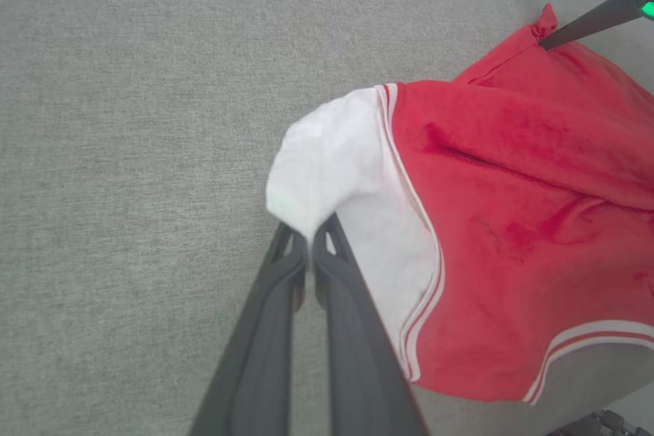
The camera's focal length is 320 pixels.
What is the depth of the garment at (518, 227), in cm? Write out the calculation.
Actual size ≈ 19.0 cm
Edges: (454, 80), (572, 350)
Apparent size = √((572 − 454)² + (350 − 80)²) = 295 px
Distance = focal length × actual size / apparent size = 320 × 19.0 / 295 = 20.6 cm
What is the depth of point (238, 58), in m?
0.207
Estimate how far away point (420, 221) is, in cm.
18.6
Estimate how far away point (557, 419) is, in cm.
20.0
